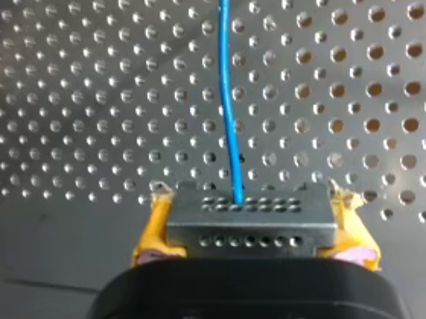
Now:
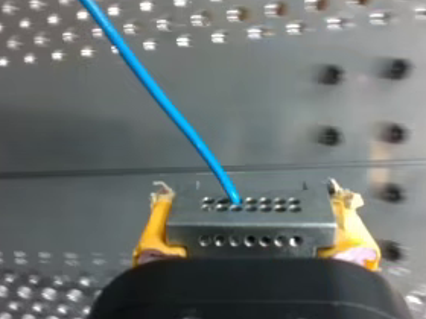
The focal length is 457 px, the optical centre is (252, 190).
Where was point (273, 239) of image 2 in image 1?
moved
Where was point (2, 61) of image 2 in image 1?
hidden
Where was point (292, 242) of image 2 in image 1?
moved
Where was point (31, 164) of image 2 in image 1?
hidden
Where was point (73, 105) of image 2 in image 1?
hidden
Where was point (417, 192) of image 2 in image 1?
out of view
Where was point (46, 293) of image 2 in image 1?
out of view
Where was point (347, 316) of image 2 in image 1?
on the gripper
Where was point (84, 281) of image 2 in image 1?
out of view
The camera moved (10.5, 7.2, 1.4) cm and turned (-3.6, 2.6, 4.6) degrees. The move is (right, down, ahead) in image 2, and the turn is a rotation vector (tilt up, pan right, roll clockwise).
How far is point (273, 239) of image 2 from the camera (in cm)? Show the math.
In image 1: it moved, so can't triangulate
Depth: about 11.3 cm
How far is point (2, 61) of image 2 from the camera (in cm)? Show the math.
In image 1: hidden, so can't triangulate
Depth: about 28.9 cm
